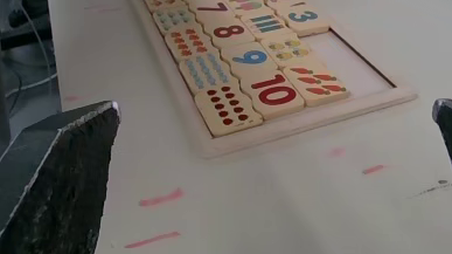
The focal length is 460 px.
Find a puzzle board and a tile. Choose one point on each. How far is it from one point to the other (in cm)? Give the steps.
Puzzle board: at (265, 80), depth ~ 27.0 cm
Tile: at (227, 111), depth ~ 24.9 cm
Difference across the image ~ 2.9 cm
Depth difference = 27.0 - 24.9 = 2.1 cm
Total distance = sqrt(difference across the image**2 + depth difference**2) = sqrt(2.9**2 + 2.1**2) = 3.6 cm
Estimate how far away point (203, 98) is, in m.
0.258
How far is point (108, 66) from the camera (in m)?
0.295
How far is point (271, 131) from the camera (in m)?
0.238
